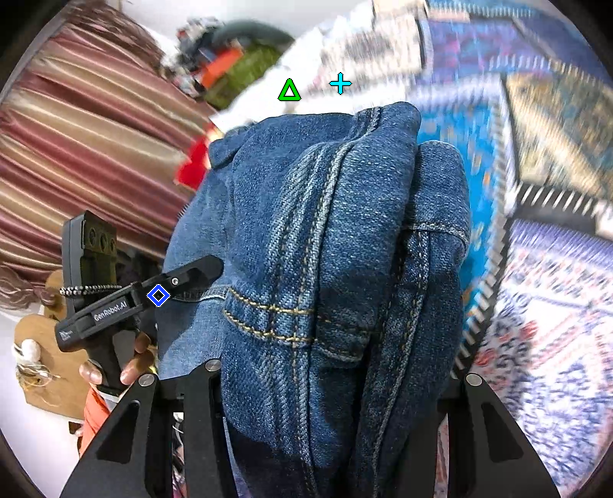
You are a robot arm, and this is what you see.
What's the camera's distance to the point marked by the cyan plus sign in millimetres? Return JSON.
{"estimate_mm": 335}
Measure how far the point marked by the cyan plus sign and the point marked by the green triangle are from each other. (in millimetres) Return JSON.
{"estimate_mm": 160}
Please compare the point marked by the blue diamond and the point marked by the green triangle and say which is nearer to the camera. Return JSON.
{"estimate": "point marked by the blue diamond"}
